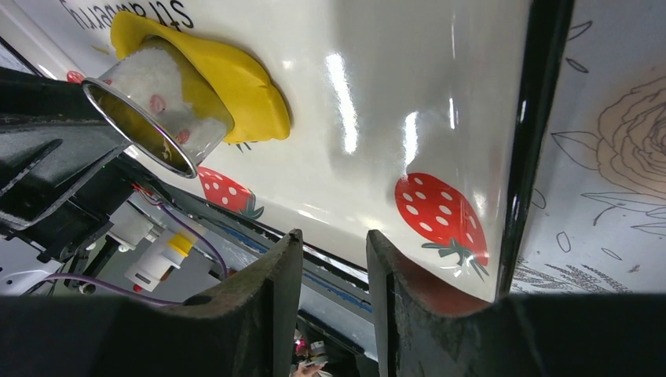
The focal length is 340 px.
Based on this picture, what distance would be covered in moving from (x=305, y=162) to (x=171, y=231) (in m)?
0.90

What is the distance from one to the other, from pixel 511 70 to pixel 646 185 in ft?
0.15

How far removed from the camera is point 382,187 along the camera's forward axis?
6.37 inches

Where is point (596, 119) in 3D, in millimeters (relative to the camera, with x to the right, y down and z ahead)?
(62, -17, 80)

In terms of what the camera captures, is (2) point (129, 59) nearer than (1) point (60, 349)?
No

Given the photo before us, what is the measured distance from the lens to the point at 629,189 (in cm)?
9.1

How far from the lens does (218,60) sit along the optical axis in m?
0.13

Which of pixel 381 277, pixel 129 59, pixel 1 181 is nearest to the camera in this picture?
pixel 381 277

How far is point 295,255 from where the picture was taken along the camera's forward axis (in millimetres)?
121

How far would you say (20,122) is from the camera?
0.545 feet

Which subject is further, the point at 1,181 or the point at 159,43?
the point at 1,181

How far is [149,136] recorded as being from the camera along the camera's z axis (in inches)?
6.99

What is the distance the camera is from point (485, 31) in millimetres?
80

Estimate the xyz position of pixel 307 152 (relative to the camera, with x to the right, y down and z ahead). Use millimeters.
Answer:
(-15, -20, 172)

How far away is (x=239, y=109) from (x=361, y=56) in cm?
7.5

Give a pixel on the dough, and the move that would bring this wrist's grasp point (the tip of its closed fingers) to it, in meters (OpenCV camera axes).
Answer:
[236,86], offset (-0.042, -0.063, -0.006)

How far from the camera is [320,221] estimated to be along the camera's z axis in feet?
0.79

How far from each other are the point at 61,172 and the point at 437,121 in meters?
0.21
